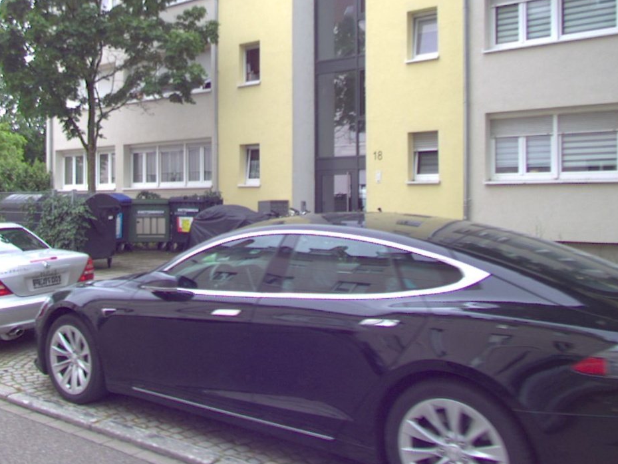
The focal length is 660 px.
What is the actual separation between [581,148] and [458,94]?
8.66 ft

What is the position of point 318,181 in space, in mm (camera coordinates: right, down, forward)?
(212, -1354, 18413)

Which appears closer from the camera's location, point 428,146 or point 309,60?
point 428,146

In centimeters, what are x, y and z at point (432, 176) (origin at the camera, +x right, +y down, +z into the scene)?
(277, -125, 1600)

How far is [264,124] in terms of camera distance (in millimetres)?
17987

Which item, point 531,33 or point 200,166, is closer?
point 531,33

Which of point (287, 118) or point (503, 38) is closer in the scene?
point (503, 38)

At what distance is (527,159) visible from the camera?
15.0 m

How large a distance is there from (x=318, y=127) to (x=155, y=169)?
5.48m

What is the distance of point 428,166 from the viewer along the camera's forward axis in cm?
1615

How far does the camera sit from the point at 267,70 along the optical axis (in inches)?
703

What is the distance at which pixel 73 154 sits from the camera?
2268 cm

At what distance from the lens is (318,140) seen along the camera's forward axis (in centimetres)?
1863

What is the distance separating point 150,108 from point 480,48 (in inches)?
394

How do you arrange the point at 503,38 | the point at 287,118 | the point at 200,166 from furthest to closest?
the point at 200,166 > the point at 287,118 > the point at 503,38

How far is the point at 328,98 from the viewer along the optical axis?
19123 mm

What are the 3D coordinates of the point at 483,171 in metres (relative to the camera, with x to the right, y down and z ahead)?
(3.66, -1.29, 15.17)

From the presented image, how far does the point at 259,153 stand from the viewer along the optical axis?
18.1 m

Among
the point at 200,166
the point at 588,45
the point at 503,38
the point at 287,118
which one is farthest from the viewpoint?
the point at 200,166

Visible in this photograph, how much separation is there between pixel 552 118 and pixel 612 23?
2028 millimetres

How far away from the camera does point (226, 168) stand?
737 inches

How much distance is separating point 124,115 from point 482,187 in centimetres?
1147

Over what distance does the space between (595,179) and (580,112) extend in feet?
4.52
